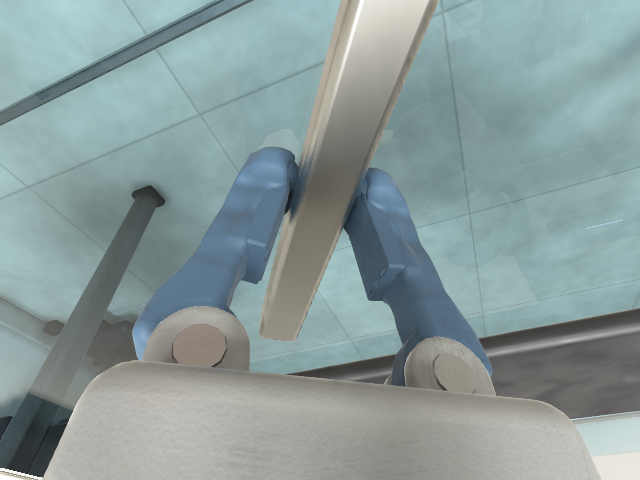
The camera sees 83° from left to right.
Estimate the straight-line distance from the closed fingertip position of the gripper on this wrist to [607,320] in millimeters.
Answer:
162

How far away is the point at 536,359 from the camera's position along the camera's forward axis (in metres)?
0.190

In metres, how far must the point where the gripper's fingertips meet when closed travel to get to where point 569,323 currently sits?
0.153

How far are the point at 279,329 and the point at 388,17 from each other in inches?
4.84

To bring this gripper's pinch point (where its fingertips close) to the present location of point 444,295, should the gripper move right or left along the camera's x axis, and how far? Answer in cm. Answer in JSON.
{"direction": "right", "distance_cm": 3.1}

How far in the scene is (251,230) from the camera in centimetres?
8.8

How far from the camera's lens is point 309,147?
9.5 cm

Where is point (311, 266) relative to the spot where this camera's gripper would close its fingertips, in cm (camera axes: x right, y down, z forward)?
(-0.3, 2.7, 0.5)

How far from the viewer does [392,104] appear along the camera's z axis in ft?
0.281

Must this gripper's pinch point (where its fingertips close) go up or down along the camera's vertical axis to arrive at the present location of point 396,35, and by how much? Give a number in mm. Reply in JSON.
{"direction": "up", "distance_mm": 24}

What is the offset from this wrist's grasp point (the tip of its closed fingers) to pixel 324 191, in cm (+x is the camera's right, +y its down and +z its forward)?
(0.1, 0.4, -1.8)

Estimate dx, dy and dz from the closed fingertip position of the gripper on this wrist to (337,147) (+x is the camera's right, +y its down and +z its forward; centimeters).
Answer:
(0.5, -0.6, -2.8)

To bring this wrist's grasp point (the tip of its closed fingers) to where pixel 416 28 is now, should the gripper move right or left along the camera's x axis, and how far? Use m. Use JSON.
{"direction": "right", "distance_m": 0.020}

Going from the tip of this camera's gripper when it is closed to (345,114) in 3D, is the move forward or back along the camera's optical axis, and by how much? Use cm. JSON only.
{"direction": "back", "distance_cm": 3.5}

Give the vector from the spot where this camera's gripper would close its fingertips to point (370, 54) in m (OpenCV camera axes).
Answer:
(0.011, -0.022, -0.044)

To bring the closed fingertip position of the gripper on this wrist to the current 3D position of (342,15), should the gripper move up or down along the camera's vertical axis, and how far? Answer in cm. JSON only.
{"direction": "up", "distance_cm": 2.9}

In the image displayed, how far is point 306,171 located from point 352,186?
1.4cm

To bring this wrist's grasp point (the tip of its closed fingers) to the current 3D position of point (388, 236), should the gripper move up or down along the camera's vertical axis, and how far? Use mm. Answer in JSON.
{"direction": "down", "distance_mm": 17}

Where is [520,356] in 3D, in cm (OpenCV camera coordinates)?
(10.5, 6.1, 18.7)
